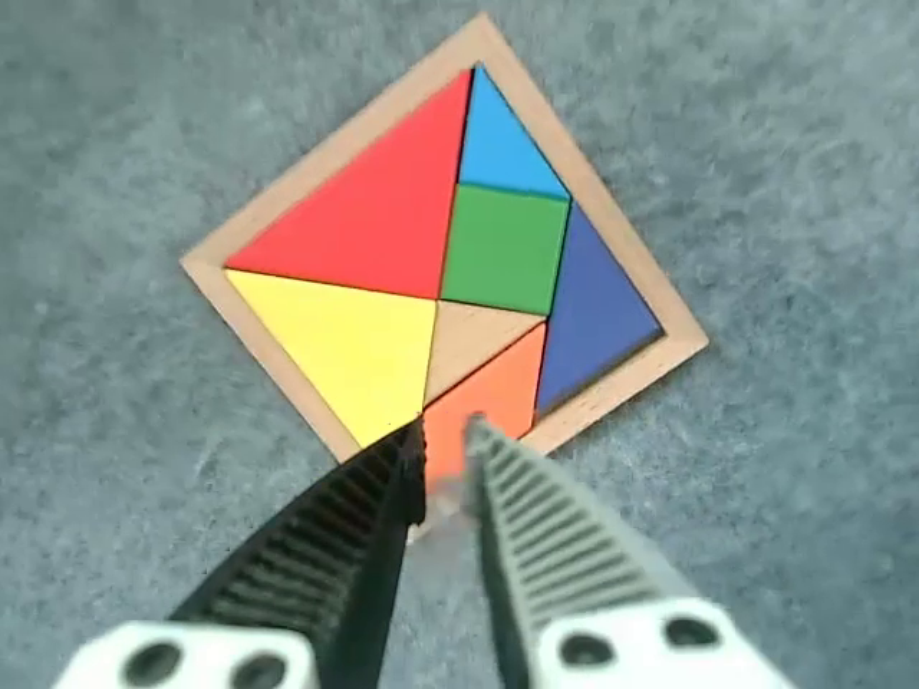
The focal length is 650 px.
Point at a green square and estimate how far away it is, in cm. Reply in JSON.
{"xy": [506, 233], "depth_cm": 19.9}
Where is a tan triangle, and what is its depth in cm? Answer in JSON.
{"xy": [470, 333], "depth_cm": 20.6}
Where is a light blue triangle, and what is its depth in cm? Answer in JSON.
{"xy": [503, 158], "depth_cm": 19.5}
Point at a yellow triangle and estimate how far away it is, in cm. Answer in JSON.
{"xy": [359, 343], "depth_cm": 20.8}
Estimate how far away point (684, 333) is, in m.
0.202
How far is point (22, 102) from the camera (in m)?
0.206
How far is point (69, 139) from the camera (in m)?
0.208
